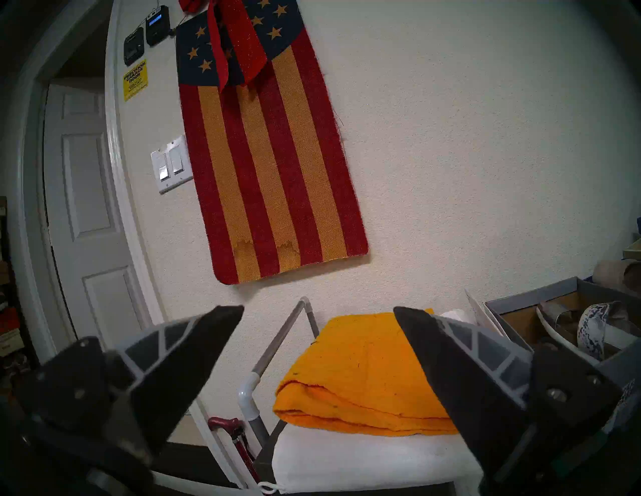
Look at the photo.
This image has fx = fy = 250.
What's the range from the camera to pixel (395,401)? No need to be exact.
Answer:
I'd say 0.19 m.
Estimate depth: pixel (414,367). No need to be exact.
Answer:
Close to 0.23 m.
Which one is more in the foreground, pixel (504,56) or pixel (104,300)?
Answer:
Should be pixel (504,56).
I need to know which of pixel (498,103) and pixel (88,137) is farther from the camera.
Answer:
Pixel (88,137) sits farther back.
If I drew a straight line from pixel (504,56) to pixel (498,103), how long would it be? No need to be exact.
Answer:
0.12 m or so.
